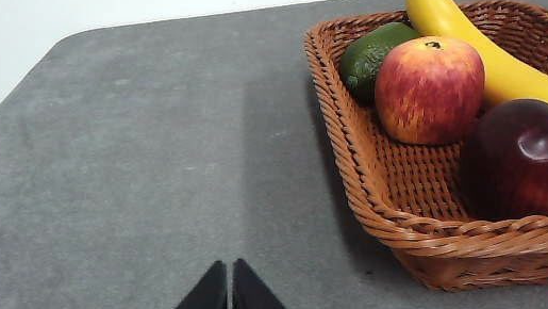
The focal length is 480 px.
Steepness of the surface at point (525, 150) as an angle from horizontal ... 31 deg
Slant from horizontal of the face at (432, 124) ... 77 deg
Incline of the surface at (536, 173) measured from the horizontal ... 57 deg
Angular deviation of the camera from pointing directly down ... 57 deg
